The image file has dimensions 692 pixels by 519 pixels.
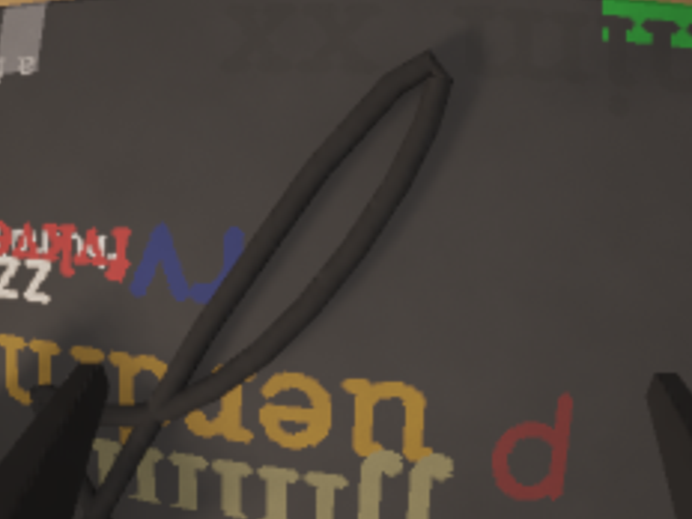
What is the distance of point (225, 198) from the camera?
172 millimetres

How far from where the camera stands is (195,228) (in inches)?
6.85

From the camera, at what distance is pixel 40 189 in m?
0.182

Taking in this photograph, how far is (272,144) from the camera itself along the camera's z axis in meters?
0.170

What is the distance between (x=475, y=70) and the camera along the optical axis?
16.0 centimetres

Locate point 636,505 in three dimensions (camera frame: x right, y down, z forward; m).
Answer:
(0.075, 0.065, 0.158)

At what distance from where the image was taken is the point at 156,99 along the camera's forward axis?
0.573 ft

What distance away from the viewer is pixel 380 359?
167 mm

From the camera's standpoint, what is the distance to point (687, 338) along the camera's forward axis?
0.505 feet

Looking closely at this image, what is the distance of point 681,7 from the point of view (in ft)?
0.492
